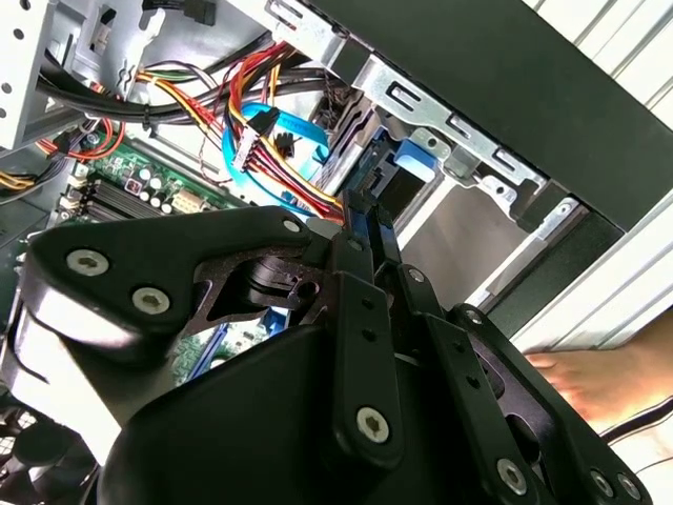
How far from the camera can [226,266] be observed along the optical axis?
94mm

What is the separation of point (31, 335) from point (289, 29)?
0.365ft

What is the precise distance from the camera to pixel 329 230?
0.131 metres

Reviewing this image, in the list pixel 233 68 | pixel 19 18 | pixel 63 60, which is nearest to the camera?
pixel 19 18

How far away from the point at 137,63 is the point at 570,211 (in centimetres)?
23.6

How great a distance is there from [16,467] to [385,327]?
354 mm

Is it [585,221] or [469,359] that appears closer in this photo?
[469,359]

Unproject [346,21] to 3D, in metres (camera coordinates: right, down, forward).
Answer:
(0.003, -0.070, 0.126)

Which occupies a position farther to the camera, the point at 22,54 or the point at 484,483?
the point at 22,54

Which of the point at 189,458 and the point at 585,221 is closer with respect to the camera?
the point at 189,458

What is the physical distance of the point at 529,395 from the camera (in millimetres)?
101

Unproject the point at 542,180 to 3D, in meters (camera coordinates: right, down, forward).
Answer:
(0.079, -0.027, 0.157)

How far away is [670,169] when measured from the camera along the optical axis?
0.149 meters

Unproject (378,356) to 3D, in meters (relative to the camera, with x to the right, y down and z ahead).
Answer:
(0.008, 0.020, 0.080)

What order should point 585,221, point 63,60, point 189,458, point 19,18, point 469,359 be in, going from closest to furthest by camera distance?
point 189,458 < point 469,359 < point 19,18 < point 585,221 < point 63,60

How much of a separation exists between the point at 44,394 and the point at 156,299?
1.06 inches

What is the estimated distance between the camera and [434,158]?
0.162 m

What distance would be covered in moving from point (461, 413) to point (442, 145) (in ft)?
0.364

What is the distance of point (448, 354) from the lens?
92 millimetres

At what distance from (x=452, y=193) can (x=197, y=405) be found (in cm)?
26.9

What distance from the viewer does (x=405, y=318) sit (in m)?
0.111

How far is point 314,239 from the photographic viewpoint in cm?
12.2

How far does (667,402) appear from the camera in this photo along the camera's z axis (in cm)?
41.8
